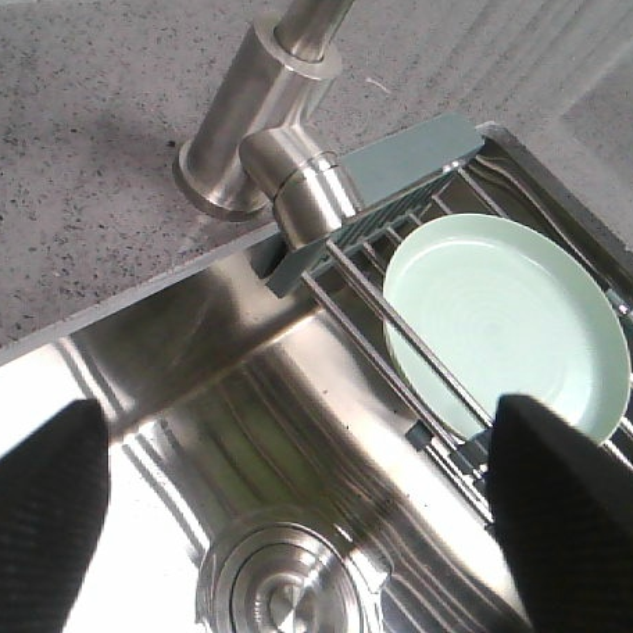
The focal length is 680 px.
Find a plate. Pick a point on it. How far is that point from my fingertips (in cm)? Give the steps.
Where the fingertips would meet: at (305, 444), depth ≈ 12.0 cm
Plate: at (505, 307), depth ≈ 49.5 cm
Ahead = object depth − fingertip depth = 49.5 − 12.0 = 37.5 cm
Right of the fingertips ≈ 14.6 cm
Down from the fingertips ≈ -0.6 cm
Distance = √(ahead² + right² + down²) = √(37.5² + 14.6² + (-0.6)²) = 40.2 cm
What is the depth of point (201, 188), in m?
0.34
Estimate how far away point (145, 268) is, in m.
0.31
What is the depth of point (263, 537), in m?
0.49
